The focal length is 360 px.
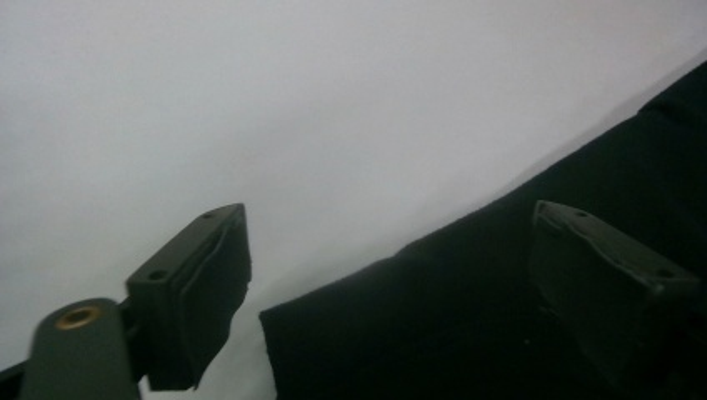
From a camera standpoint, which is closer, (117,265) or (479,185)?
(117,265)

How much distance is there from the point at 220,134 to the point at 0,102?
0.324 ft

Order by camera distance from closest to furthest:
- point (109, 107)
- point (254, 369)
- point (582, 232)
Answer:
point (582, 232) < point (254, 369) < point (109, 107)

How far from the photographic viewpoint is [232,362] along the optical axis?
11.4cm

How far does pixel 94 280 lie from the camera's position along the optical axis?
12.3cm

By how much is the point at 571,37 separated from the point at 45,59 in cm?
28.8

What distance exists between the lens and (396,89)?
183 millimetres

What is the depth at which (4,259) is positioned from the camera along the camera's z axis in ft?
0.409

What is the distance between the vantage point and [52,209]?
0.445ft

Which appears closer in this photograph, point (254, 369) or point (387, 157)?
point (254, 369)

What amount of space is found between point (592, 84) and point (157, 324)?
0.229 meters

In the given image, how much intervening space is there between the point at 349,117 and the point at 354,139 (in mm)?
13

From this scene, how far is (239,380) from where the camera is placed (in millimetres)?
111

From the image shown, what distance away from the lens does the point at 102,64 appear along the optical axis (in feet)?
0.580

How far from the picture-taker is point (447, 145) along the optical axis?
166 mm

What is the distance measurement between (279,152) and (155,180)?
51mm

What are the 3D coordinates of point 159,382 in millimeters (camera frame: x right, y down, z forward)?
(-36, 34, 67)

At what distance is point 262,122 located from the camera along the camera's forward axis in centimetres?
16.5

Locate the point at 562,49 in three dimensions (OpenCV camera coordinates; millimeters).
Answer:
(123, -89, 211)

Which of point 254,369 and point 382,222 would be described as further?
point 382,222

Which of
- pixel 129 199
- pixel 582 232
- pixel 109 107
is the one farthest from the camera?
pixel 109 107

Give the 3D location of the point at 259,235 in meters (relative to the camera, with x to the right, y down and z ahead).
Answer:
(-0.036, 0.014, 0.137)

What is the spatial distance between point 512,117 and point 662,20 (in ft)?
0.507
